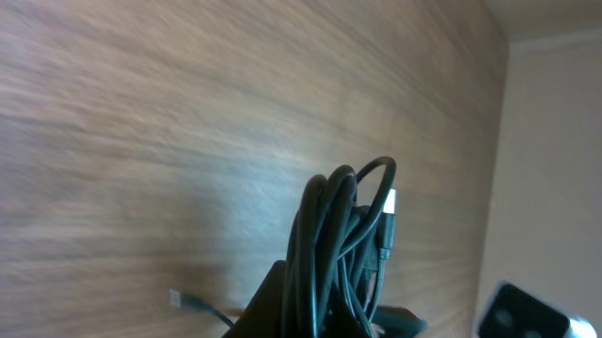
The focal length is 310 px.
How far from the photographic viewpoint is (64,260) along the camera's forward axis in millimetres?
176

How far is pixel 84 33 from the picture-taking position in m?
0.174

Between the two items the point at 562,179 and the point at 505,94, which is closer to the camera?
the point at 562,179

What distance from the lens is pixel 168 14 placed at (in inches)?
8.03

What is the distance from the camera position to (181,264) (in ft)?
0.732

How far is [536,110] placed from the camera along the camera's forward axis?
2.223 feet

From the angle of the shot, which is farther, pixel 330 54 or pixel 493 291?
pixel 493 291

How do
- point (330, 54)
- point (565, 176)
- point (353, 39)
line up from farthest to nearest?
point (565, 176) → point (353, 39) → point (330, 54)

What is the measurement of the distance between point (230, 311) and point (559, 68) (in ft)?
2.688

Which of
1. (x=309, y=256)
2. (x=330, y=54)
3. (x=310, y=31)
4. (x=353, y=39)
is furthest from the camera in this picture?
(x=353, y=39)

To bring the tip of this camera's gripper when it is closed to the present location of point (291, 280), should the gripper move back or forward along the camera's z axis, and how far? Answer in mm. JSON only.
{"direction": "back", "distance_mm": 24}

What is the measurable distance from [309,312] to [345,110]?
28.9 cm

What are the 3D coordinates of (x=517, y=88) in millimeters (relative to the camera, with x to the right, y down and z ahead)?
(508, -191, 710)

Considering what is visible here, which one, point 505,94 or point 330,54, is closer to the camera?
point 330,54

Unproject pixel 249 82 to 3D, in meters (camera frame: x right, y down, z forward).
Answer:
(-0.043, -0.072, 0.251)

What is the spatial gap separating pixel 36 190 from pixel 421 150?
1.455ft

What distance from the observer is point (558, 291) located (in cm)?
60.8

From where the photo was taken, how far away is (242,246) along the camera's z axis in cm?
25.8

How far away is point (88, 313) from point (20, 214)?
7.2 centimetres

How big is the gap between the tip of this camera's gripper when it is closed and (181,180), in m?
0.152

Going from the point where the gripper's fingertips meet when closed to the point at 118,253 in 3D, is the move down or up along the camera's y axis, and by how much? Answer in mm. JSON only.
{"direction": "down", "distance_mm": 20}

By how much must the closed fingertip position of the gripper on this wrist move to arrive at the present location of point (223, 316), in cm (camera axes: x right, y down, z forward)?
(-6.4, 8.8, 15.5)

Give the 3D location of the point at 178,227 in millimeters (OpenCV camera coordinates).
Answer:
(-89, 42, 220)

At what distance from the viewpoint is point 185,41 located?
213 mm

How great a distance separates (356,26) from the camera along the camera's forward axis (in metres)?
0.337

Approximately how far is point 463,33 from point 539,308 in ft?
1.656

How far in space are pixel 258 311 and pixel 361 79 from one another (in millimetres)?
326
